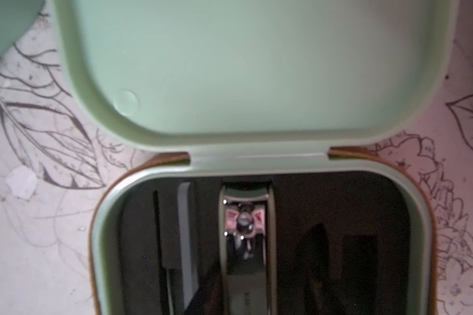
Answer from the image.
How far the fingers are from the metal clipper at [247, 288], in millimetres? 10
